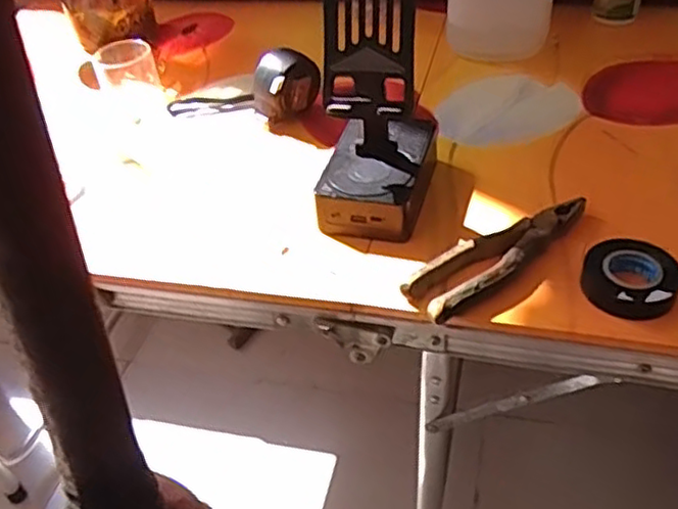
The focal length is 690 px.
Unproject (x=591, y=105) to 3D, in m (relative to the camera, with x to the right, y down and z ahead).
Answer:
(0.239, -0.141, 0.652)

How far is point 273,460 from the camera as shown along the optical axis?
40.20 inches

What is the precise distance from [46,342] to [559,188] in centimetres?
47.7

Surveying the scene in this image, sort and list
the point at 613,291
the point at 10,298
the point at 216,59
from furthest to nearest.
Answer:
the point at 216,59
the point at 613,291
the point at 10,298

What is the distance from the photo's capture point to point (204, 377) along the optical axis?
1.19 meters

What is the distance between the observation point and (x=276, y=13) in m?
0.87

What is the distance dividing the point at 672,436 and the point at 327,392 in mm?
499

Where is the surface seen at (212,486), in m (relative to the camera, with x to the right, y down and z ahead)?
(-0.179, 0.328, 0.978)

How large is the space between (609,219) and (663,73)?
237mm

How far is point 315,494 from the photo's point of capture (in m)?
0.98

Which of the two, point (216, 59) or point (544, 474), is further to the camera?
point (544, 474)

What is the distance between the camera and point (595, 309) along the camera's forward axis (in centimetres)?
46.6

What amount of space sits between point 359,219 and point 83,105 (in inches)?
13.24

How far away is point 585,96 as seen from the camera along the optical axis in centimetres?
66.4

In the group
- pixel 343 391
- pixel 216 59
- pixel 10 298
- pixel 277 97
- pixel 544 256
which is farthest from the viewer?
pixel 343 391

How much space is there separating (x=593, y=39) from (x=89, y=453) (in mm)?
713

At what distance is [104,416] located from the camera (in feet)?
0.62

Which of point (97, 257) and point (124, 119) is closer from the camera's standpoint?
point (97, 257)

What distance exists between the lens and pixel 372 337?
1.660 feet

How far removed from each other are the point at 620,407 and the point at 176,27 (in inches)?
30.23

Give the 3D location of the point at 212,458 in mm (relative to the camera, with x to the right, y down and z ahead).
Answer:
(-187, 301, 1019)

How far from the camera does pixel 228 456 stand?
1023 mm

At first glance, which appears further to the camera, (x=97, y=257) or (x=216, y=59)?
(x=216, y=59)
